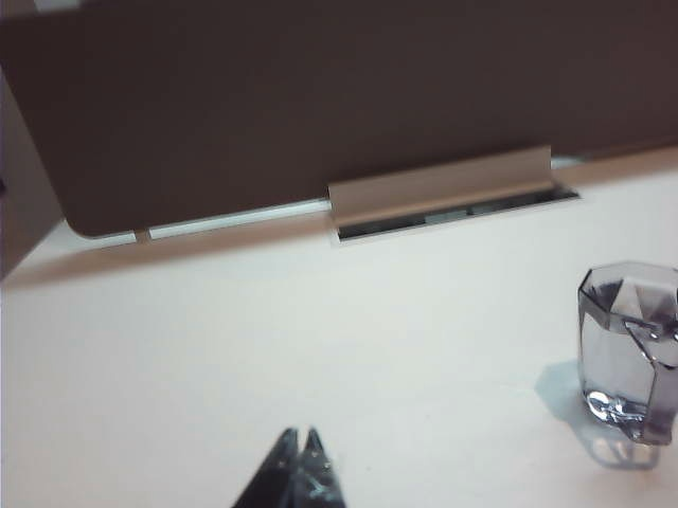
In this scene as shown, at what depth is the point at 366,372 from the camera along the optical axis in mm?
439

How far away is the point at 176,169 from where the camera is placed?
733mm

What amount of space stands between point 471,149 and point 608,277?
0.469 meters

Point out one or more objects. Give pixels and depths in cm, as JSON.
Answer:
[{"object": "mug", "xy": [630, 350], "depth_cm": 30.6}]

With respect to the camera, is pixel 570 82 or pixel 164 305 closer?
pixel 164 305

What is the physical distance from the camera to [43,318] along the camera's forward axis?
606 millimetres

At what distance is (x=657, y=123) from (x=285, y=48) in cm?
63.1

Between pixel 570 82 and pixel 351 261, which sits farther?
pixel 570 82

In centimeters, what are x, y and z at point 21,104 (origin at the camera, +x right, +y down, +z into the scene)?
(-44.8, -20.8, 66.1)

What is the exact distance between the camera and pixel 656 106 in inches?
31.49

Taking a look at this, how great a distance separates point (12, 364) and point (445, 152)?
2.130 ft

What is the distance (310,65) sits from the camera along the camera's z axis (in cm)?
68.8

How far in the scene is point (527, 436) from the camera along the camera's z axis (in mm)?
354

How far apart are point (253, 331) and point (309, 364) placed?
9.3 centimetres

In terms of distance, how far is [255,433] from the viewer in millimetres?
391

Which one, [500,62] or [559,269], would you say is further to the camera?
[500,62]

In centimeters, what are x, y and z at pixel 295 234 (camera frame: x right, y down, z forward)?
(-8.2, -3.2, 73.8)

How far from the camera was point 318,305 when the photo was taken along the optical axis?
1.810 ft
